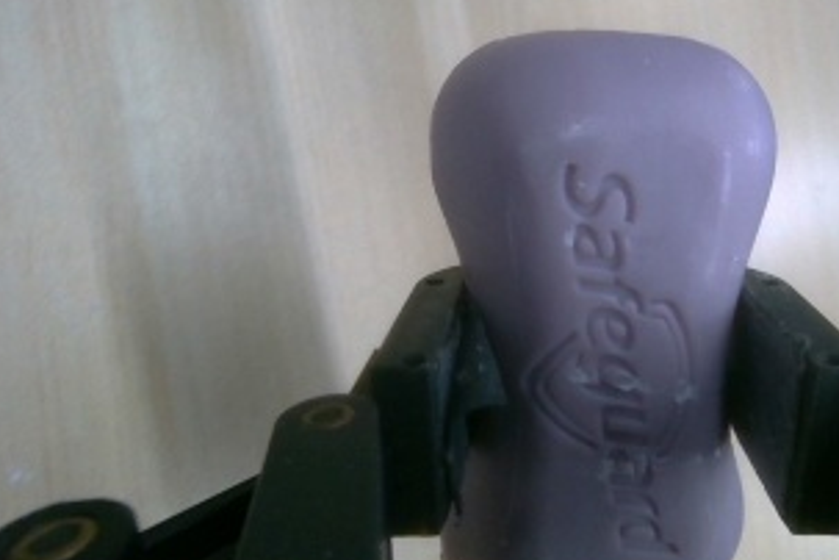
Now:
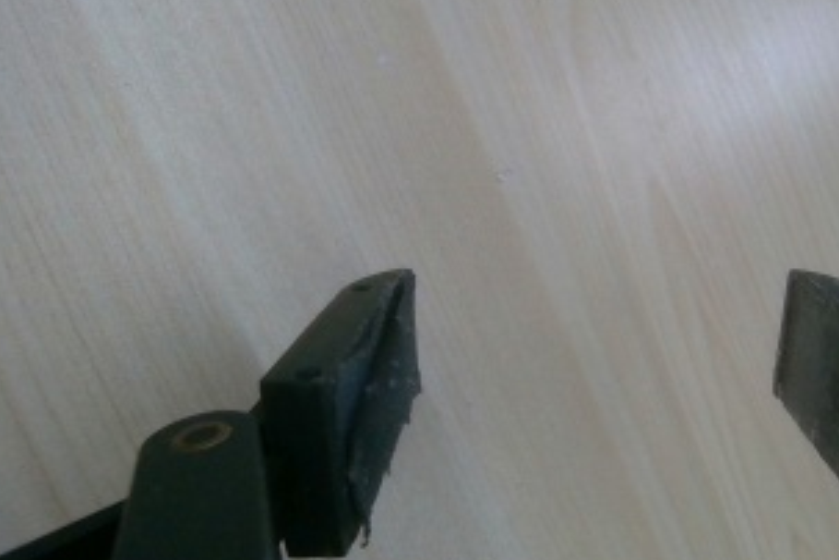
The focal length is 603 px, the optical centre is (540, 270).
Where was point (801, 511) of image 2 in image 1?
out of view
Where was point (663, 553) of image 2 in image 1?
out of view
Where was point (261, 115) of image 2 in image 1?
hidden
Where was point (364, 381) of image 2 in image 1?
on the gripper
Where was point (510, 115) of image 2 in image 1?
hidden
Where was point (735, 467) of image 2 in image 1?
out of view
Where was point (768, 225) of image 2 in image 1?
hidden
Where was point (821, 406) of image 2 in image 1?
on the gripper
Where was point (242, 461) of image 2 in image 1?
on the gripper
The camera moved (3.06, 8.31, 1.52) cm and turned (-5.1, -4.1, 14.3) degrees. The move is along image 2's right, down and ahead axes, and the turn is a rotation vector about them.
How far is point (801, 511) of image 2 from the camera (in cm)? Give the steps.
Same point in image 1: out of view, so can't triangulate
Depth by eye ≈ 24.4 cm
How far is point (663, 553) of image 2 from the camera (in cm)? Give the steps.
Same point in image 1: out of view, so can't triangulate
Depth by eye ≈ 19.3 cm
